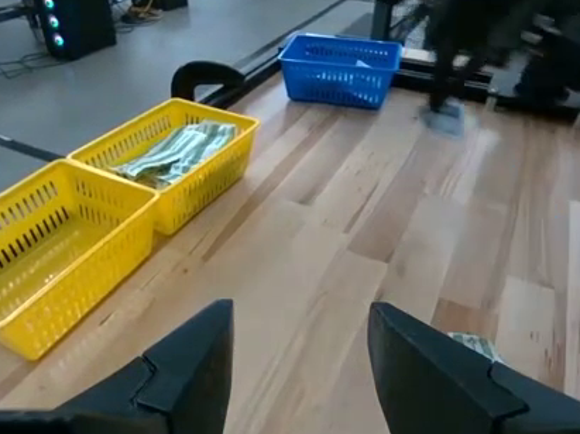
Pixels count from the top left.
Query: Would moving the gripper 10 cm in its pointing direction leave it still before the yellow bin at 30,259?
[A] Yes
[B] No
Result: [A]
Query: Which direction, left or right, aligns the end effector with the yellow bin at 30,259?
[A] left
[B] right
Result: [A]
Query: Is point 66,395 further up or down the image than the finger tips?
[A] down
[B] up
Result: [A]
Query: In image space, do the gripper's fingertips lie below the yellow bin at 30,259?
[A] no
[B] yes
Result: [B]
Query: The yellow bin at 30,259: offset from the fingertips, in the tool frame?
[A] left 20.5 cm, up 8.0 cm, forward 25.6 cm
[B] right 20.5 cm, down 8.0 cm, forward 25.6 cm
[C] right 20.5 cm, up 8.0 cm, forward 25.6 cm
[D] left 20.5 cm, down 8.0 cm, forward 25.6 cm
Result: [D]
